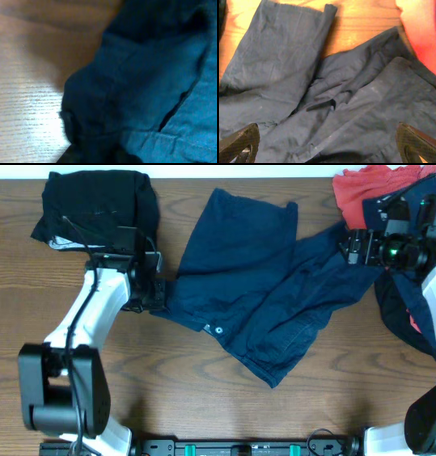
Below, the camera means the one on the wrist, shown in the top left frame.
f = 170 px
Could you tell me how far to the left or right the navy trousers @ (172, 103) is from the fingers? It comes to 7.3 cm right.
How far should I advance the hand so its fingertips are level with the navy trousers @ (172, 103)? 6.7 cm in the pointing direction.
